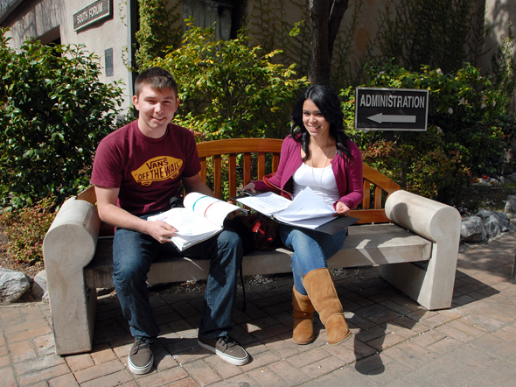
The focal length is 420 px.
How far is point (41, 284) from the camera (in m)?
3.358
